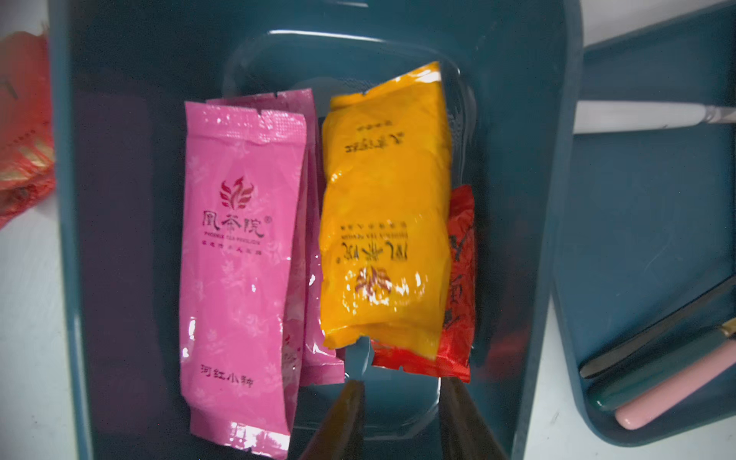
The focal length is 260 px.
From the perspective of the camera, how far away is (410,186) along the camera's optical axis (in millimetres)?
106

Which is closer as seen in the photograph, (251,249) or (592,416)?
(251,249)

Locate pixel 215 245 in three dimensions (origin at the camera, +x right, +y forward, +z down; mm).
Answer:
(-72, 118, 5)

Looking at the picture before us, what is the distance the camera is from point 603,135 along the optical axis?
0.156 m

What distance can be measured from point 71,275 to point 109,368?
37 mm

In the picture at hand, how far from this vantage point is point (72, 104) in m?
0.075

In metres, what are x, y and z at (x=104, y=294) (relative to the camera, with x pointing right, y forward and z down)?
(-0.095, 0.091, 0.020)

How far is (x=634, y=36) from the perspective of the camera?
0.506 feet

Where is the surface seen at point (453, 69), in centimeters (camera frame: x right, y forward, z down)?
(4.5, 14.3, -8.5)

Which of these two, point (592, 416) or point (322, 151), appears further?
point (592, 416)

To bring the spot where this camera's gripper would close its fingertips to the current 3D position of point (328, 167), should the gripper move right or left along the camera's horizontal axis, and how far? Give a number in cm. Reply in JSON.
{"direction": "left", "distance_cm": 2.5}

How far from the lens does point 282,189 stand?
115 millimetres

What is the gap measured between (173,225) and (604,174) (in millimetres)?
240

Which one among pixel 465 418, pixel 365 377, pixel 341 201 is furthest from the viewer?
pixel 365 377

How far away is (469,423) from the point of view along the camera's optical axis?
0.069m

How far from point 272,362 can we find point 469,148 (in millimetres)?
147

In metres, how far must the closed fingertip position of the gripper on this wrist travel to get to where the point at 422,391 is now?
0.092

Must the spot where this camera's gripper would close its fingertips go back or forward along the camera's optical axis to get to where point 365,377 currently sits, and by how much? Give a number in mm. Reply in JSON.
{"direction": "forward", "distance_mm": 73}

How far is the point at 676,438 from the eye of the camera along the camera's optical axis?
176 millimetres

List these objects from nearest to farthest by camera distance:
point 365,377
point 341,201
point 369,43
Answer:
1. point 341,201
2. point 369,43
3. point 365,377

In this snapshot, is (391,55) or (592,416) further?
(592,416)

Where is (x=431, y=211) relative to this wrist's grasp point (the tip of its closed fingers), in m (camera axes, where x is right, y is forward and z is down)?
(0.019, 0.009, -0.059)

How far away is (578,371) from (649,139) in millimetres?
144

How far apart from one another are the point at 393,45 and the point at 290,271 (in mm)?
125

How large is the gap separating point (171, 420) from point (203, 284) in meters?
0.065

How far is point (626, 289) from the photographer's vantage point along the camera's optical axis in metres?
0.167

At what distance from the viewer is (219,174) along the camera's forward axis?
0.382 ft
